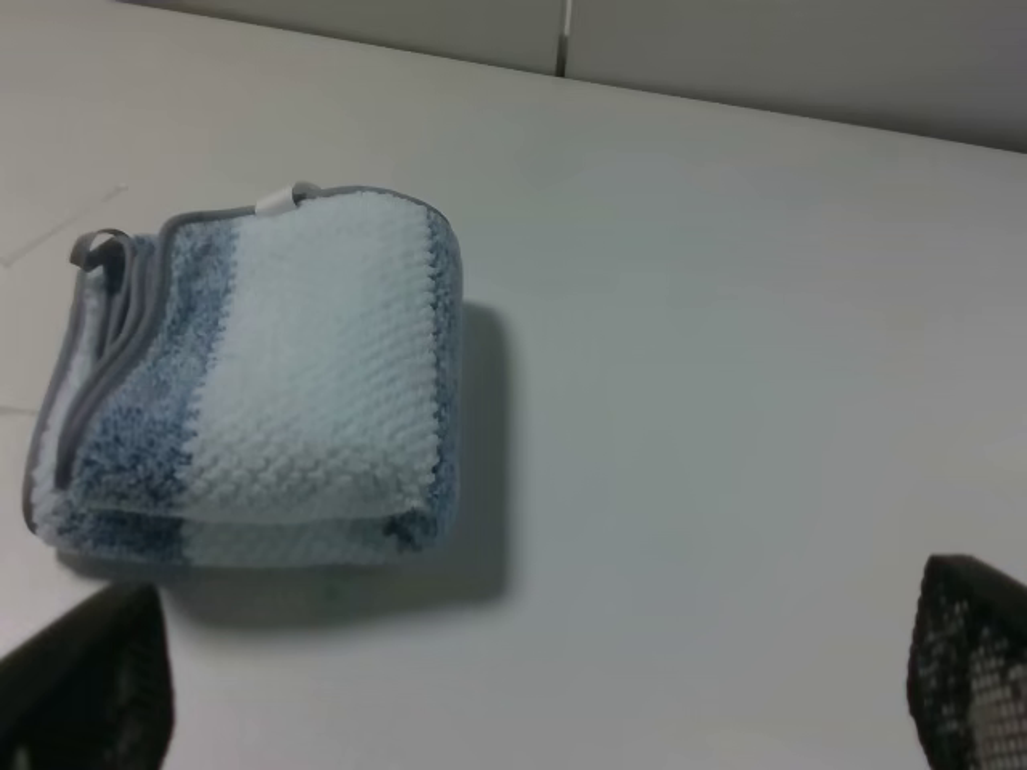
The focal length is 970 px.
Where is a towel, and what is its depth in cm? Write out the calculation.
Location: (251, 401)
Edge pixels: (54, 371), (457, 380)
Apparent size = sqrt((457 - 54)^2 + (380 - 371)^2) = 403 px
Actual size ≈ 17.4 cm
Depth = focal length * actual size / apparent size = 970 * 17.4 / 403 = 41.9 cm
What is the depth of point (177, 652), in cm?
39.1
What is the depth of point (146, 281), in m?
0.440
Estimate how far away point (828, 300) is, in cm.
55.2
